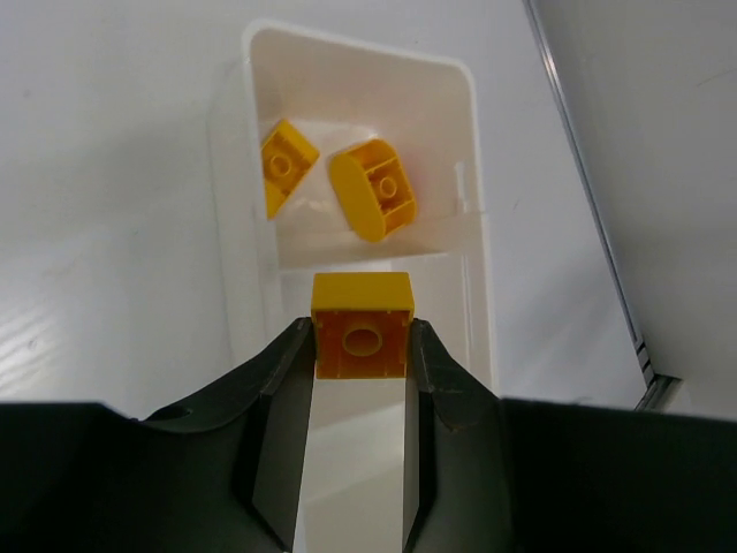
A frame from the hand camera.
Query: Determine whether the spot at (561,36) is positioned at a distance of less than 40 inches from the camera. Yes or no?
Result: Yes
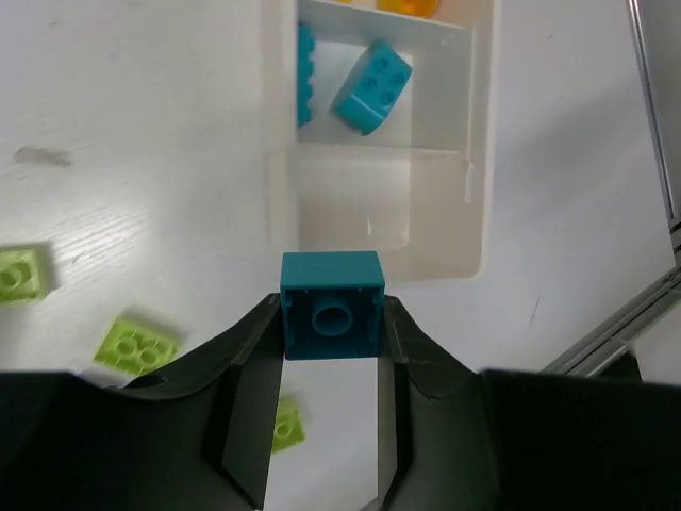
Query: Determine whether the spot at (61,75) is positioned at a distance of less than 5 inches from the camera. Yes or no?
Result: No
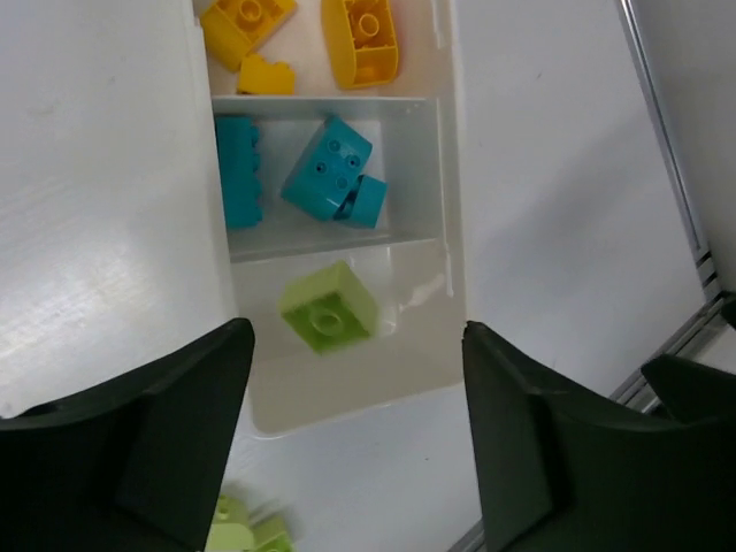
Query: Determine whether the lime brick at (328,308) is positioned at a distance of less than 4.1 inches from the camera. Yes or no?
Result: No
